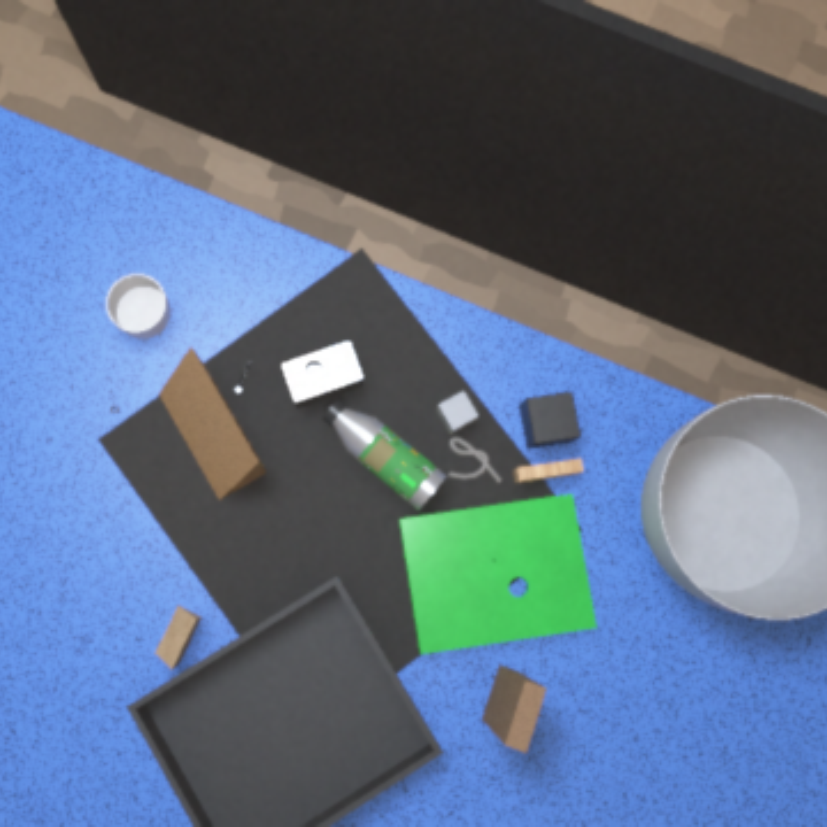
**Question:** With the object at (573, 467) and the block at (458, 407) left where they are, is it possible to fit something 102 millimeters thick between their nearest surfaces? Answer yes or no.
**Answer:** no

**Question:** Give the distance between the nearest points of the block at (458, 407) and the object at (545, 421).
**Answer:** 54 millimeters

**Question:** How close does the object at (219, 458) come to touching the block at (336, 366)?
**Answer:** 67 millimeters

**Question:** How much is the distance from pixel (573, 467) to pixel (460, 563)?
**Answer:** 167 millimeters

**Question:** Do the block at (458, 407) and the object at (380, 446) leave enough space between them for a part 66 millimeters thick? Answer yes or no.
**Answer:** no

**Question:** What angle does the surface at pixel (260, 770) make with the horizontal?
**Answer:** 0 degrees

